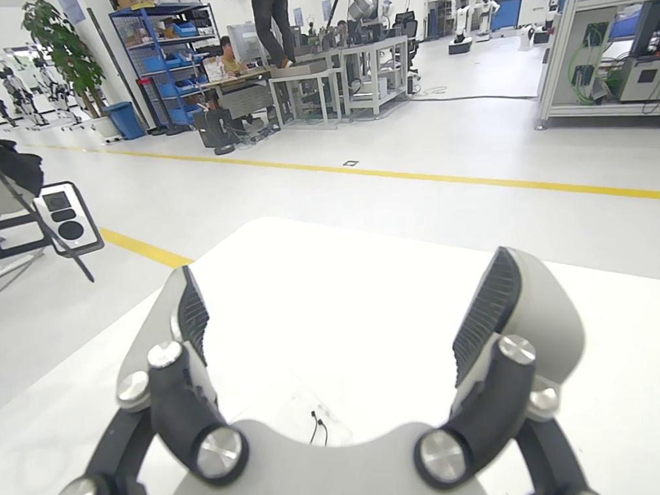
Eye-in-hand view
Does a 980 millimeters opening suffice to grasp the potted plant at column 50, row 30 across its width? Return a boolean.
True
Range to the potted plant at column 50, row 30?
~152.8 inches.
